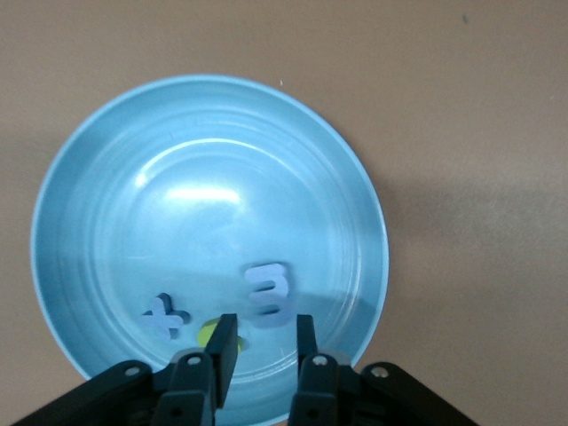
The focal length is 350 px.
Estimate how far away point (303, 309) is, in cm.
20.7
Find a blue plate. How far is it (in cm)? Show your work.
Pixel: (204, 177)
Endpoints: (41, 185), (384, 305)
Size in the image = sqrt((384 - 41)**2 + (305 - 185)**2) = 363 px
True size ~ 19.9 cm
Distance = focal length * true size / size in the image = 350 * 19.9 / 363 = 19.2 cm
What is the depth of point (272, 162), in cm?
20.0
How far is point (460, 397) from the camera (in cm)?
21.4
